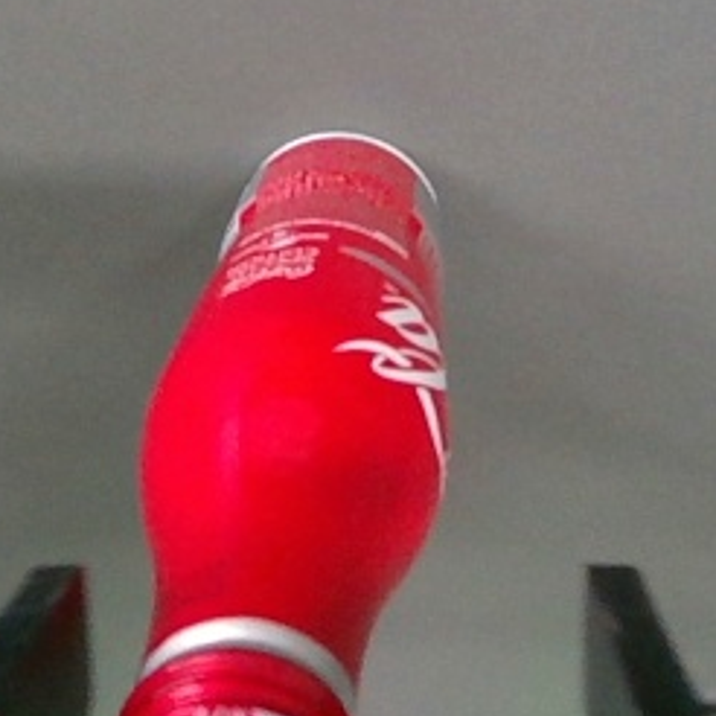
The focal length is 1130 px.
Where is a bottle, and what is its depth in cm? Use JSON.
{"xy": [298, 423], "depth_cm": 14.6}
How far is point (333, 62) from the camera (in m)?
0.270
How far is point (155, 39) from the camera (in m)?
0.267
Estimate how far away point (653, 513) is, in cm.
32.3
